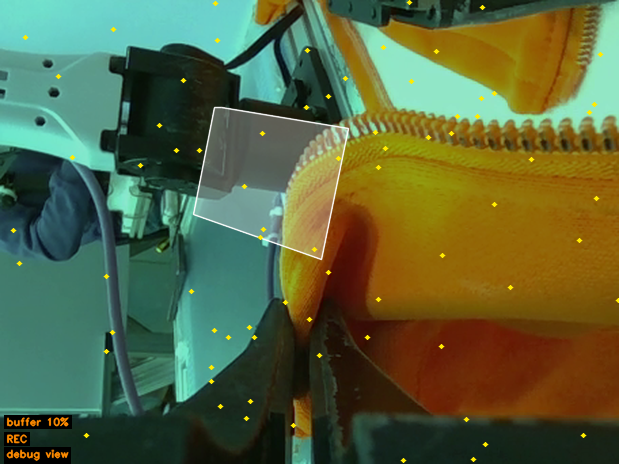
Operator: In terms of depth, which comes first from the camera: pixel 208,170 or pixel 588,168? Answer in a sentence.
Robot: When pixel 208,170 and pixel 588,168 are compared by distance to the camera, the closer is pixel 588,168.
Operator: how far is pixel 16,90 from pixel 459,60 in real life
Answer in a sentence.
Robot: distance from pixel 459,60 to pixel 16,90 is roughly 9.6 inches
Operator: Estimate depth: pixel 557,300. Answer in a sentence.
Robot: The depth of pixel 557,300 is 4.1 inches.
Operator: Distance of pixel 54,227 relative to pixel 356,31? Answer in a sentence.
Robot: Taking depth into account, pixel 356,31 and pixel 54,227 are 44.6 inches apart.
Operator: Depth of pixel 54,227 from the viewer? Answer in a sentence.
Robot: The z-distance from the camera to pixel 54,227 is 53.0 inches.
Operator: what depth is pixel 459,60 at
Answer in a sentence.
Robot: Pixel 459,60 appears at a camera distance of 10.6 inches.
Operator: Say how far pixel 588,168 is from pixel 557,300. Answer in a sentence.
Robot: The vector from pixel 588,168 to pixel 557,300 has a length of 1.1 inches.
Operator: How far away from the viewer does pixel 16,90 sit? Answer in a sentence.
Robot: From where the picture was taken, pixel 16,90 is about 13.1 inches away.
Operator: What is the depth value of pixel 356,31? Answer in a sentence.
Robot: The distance from the camera to pixel 356,31 comes out to 16.1 inches.
